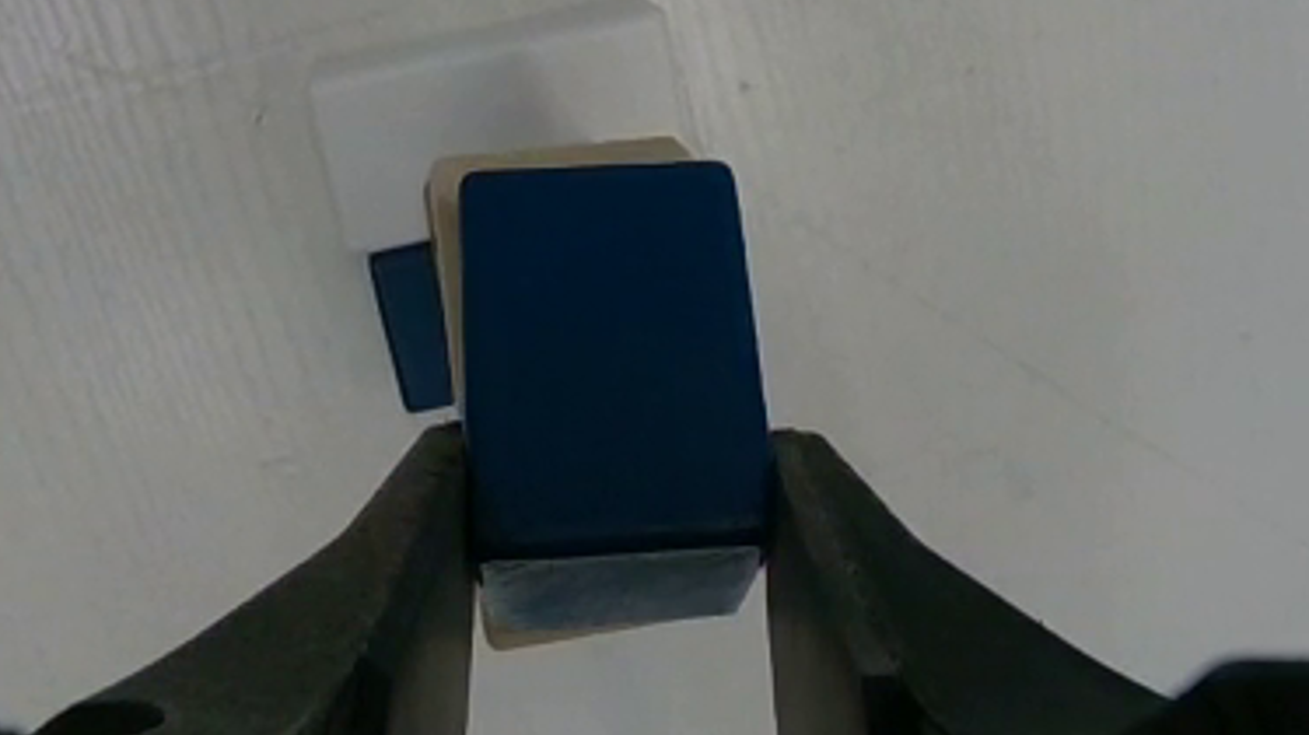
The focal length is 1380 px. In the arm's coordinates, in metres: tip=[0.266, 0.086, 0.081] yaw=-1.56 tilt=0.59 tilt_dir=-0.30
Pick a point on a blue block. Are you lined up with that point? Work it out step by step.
Blue block: at (614, 404)
Going straight down, the gripper lands at: (634, 425)
Offset right in the picture ≈ -0.005 m
Offset up in the picture ≈ 0.008 m
Picture right, in the arm's axes = (cos(yaw), sin(yaw)) = (cos(-1.56), sin(-1.56)) = (0.011, -1.000)
Picture up, in the arm's axes = (-sin(yaw), cos(yaw)) = (1.000, 0.011)
Move = offset right * picture right + offset up * picture up = -0.005 * (0.011, -1.000) + 0.008 * (1.000, 0.011) = (0.008, 0.005) m
Target = tip + move = (0.266, 0.086) + (0.008, 0.005) = (0.274, 0.091) m
Length of the move = sqrt(0.008^2 + 0.005^2) = 0.009 m
Lined up (within 0.02 m)? 0.009 < 0.02, so yes
